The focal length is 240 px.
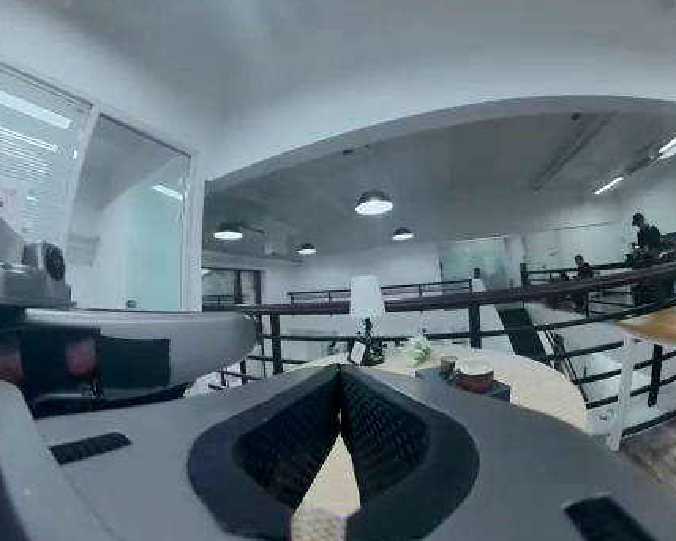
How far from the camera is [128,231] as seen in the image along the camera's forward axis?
1.562m

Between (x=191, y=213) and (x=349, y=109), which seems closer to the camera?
(x=349, y=109)

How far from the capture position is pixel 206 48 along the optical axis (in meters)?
1.610

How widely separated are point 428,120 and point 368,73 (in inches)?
26.37

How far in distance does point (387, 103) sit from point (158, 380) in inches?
73.79

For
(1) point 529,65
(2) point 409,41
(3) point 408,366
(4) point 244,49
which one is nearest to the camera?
(3) point 408,366

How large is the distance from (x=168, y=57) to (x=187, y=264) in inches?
81.43

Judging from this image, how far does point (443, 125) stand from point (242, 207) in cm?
483.7

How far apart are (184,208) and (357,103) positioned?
1703mm

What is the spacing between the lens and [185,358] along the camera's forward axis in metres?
0.088

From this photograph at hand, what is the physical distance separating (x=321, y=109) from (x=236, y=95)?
127.9 cm

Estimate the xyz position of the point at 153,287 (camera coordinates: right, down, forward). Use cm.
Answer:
(-164.9, 17.8, 184.9)

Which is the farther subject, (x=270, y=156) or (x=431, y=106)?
(x=270, y=156)

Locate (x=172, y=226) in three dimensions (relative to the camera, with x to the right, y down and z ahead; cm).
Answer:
(-147.7, -37.6, 187.0)

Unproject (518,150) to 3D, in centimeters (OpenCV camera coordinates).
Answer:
(341.1, -221.3, 350.2)

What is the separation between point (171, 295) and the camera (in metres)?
1.825

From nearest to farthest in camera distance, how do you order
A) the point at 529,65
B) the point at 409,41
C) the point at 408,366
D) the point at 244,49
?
the point at 408,366
the point at 529,65
the point at 409,41
the point at 244,49

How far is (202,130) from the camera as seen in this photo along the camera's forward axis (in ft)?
6.475

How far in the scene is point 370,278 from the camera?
1.027 meters

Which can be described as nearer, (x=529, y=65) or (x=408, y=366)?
(x=408, y=366)

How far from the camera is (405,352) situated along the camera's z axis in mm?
939

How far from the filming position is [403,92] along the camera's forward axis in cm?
139.8

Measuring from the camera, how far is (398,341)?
1422 millimetres
